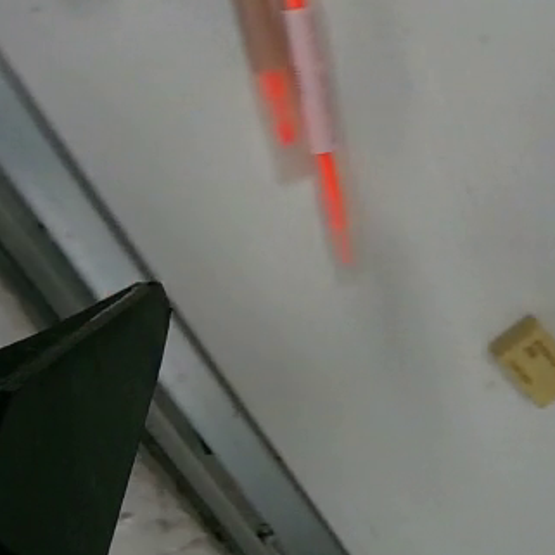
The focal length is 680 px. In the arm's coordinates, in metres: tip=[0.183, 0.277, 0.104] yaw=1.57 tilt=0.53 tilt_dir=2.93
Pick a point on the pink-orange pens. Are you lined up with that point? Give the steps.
Pink-orange pens: pixel (296, 35)
Going straight down, the gripper lands at: (335, 172)
Error right in the image ≈ -0.011 m
Error up in the image ≈ 0.048 m
Image right, in the arm's axes = (cos(yaw), sin(yaw)) = (cos(1.57), sin(1.57)) = (0.001, 1.000)
Image up, in the arm's axes = (-sin(yaw), cos(yaw)) = (-1.000, 0.001)
Move = error right × image right + error up × image up = -0.011 × (0.001, 1.000) + 0.048 × (-1.000, 0.001) = (-0.048, -0.011) m
Target = tip + move = (0.183, 0.277) + (-0.048, -0.011) = (0.135, 0.266) m
Distance to move = √((-0.048)² + (-0.011)²) = 0.049 m
Lined up (within 0.02 m)? 0.049 ≥ 0.02, so no
